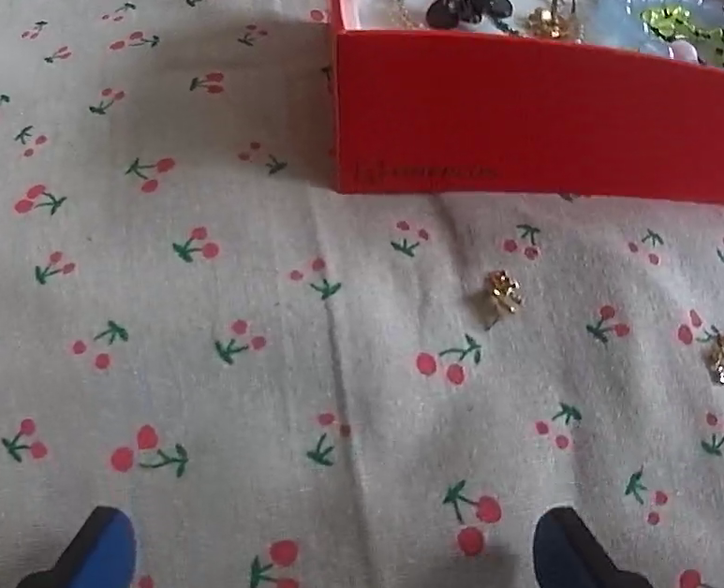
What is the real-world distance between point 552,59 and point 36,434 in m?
0.15

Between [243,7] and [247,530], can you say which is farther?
[243,7]

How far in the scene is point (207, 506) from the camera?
0.12 m

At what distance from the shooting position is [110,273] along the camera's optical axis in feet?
0.47

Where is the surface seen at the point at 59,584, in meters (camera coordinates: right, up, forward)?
(-0.048, -0.045, 0.074)

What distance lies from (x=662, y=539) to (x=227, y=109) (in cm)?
17.5

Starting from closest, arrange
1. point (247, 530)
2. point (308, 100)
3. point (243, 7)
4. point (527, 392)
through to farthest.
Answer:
1. point (247, 530)
2. point (527, 392)
3. point (308, 100)
4. point (243, 7)

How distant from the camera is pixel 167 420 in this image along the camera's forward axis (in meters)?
0.13

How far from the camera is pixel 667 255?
0.16m

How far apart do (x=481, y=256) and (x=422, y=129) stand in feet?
0.12

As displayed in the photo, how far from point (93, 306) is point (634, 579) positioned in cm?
13.6

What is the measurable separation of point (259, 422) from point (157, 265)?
0.05 m

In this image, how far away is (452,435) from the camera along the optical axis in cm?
13.1

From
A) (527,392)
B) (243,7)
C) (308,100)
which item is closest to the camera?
(527,392)

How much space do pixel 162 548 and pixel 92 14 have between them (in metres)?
0.21

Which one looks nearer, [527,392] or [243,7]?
[527,392]

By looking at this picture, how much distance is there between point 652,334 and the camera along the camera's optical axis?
0.15 meters

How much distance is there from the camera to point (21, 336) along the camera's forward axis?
132 mm

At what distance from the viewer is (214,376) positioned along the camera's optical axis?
133 millimetres

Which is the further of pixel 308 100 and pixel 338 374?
pixel 308 100

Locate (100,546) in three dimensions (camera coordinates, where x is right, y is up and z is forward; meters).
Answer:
(-0.047, -0.044, 0.089)

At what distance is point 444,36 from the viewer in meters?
0.12

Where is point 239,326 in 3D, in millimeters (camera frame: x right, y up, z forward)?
(-30, -8, 138)
